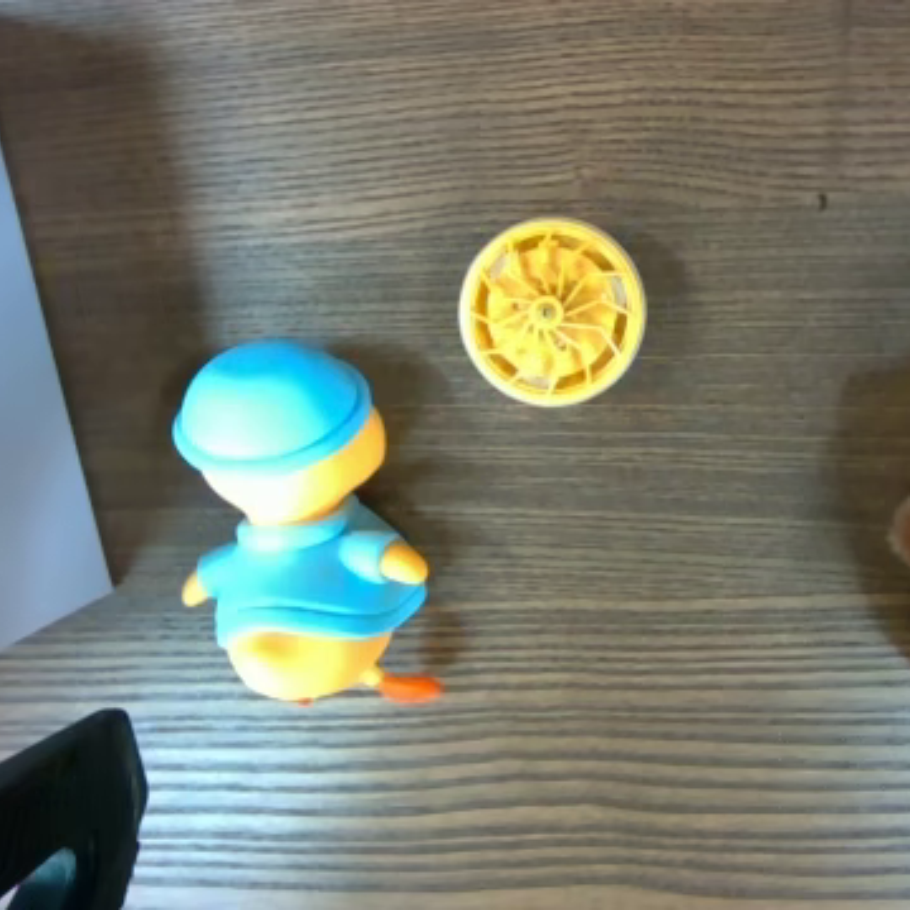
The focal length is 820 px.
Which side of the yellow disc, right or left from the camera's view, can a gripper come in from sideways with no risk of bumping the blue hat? Right
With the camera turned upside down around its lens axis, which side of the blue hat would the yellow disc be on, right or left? Left
